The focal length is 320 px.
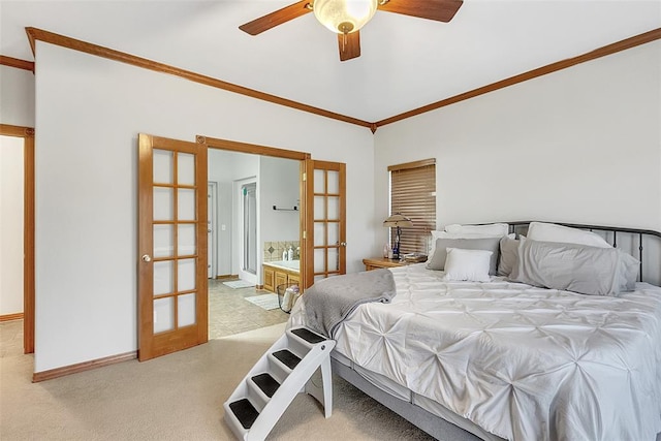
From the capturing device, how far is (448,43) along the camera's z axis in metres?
2.68

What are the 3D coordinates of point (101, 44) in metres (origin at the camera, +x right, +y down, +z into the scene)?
(-1.96, -1.51, 2.71)

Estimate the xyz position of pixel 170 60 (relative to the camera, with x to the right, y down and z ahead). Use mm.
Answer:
(-1501, -1506, 2973)

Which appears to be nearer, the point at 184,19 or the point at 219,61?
the point at 184,19

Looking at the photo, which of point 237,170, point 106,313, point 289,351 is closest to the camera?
point 289,351

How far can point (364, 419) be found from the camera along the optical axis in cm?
206

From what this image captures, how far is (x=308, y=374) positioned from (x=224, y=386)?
942mm

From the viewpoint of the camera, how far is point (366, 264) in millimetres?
4516

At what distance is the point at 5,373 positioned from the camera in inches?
104

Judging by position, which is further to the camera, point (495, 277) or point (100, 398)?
point (495, 277)

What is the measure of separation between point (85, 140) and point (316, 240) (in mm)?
2743

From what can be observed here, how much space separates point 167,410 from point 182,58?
9.56 feet

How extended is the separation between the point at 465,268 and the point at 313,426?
1.74 meters

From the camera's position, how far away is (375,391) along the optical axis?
6.49ft

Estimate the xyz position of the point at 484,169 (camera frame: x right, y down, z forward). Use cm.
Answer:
(176, -58, 361)

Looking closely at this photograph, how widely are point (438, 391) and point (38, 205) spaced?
10.4 ft

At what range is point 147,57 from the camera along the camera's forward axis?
2.92 m

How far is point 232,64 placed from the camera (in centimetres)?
306

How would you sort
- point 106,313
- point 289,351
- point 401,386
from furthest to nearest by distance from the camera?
point 106,313 > point 289,351 > point 401,386

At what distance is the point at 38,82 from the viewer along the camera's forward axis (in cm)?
253

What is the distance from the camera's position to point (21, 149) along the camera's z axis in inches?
166

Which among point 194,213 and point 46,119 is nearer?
point 46,119

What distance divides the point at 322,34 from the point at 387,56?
69 centimetres
